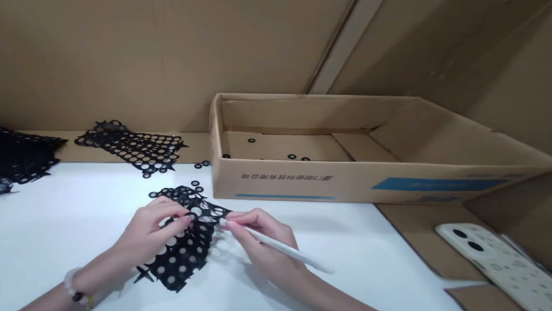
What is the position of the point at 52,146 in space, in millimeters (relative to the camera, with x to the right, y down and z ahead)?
(-523, -35, 319)

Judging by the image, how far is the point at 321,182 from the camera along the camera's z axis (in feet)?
1.20

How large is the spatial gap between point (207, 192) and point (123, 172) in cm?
21.0

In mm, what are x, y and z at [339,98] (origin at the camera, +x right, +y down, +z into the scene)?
(141, -185, 584)

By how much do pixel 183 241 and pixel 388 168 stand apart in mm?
352

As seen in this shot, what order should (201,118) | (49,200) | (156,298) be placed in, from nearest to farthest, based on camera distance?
(156,298) → (49,200) → (201,118)

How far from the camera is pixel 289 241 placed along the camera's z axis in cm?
23.0

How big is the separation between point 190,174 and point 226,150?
13.3 centimetres

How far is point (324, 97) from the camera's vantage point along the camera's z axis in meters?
0.56

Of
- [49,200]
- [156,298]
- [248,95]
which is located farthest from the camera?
[248,95]

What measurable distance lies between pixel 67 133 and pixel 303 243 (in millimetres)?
698

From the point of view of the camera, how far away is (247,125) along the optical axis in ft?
1.83

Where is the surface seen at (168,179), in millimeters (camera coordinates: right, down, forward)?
(-231, 70, 385)

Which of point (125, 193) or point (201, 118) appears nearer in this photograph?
point (125, 193)

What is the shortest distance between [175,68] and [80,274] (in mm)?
584

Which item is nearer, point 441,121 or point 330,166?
point 330,166

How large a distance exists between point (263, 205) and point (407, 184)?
0.763ft

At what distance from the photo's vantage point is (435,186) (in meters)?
0.42

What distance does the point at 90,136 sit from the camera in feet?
1.30

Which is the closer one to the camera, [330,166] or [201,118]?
[330,166]

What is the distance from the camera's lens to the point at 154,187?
0.35 m

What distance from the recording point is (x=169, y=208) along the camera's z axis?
0.716 feet

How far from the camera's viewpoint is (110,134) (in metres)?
0.43
